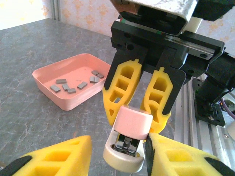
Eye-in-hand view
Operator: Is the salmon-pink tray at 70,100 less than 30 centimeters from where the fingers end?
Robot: Yes.
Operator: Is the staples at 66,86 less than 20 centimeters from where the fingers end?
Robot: No.
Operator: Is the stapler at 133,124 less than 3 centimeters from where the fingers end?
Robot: Yes.
